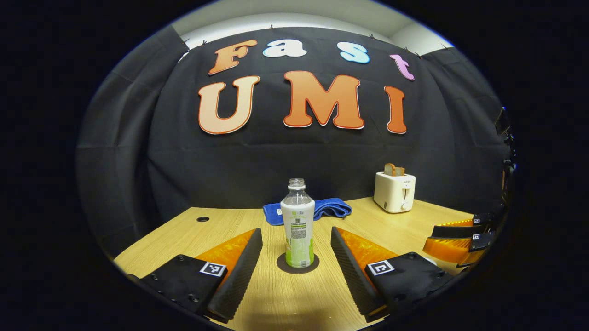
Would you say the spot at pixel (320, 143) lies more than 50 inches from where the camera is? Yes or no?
no
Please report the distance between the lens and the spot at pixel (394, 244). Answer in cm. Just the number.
25.7
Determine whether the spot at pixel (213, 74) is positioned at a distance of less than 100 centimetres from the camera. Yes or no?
yes
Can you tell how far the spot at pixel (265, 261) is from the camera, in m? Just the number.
0.259
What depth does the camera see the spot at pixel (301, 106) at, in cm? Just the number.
55.2
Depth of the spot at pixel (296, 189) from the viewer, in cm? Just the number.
22.2
